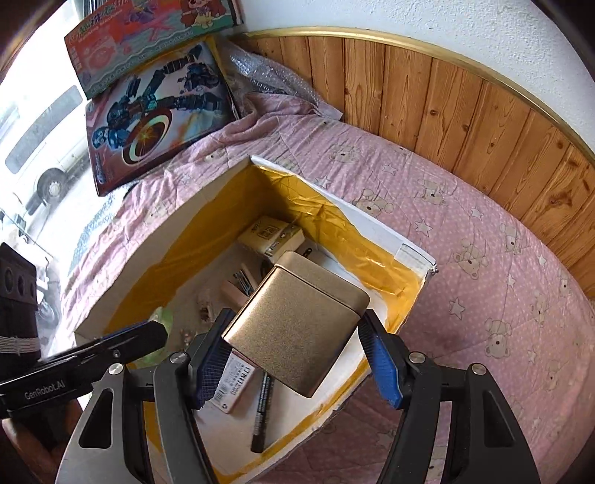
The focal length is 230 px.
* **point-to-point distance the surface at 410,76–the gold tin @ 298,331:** 441 mm
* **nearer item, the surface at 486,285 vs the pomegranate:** Not found
